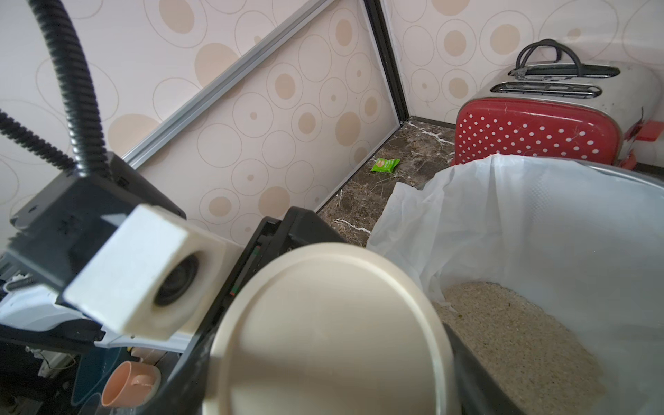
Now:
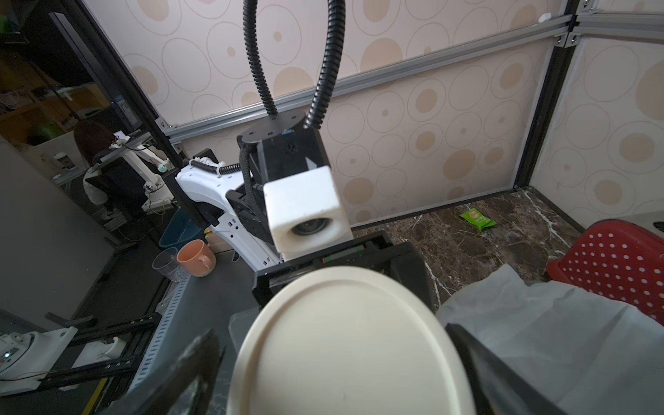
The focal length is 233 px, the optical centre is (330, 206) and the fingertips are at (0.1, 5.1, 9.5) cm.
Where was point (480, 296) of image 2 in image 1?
[388, 225]
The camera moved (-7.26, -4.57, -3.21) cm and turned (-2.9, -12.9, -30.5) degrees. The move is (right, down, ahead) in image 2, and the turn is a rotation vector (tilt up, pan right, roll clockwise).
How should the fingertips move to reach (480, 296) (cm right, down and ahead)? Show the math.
In image 1: (388, 225)
Lens distortion: small
With the camera's turn undone = (388, 225) rotated by (2.9, 12.9, 30.5) degrees = (428, 258)
Shift in x = 428 - 480 = -52 px
Pixels from centre = 428 - 330 = 98 px
Depth = (focal length * move right - pixels from centre * move ahead) / shift = (233 * (-7.26) - 98 * (-3.21)) / (-52) = (-1691.58 - (-314.58)) / (-52) = -1377 / (-52) = 26.5 cm
Right of the camera: about 17.1 cm
Down from the camera: about 9.6 cm
From the fingertips = (right, down, depth) - fingertips = (17.1, 9.6, 26.5) - (0.1, 5.1, 9.5) = (17.0, 4.5, 17.0) cm
Between the fingers? no
